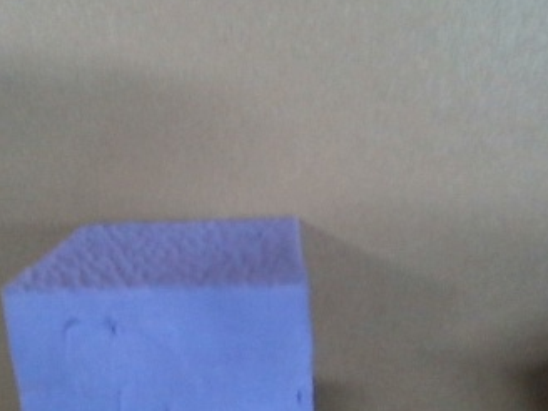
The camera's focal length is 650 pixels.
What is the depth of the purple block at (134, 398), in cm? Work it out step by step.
Physical size ≈ 5.7 cm
Opposite edges: (21, 402), (311, 392)
Apparent size = √((311 − 21)² + (402 − 392)²) = 290 px
Depth = focal length × physical size ÷ apparent size = 650 × 5.7 ÷ 290 = 12.8 cm
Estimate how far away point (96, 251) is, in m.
0.152
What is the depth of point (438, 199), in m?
0.167
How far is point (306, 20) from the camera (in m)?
0.160
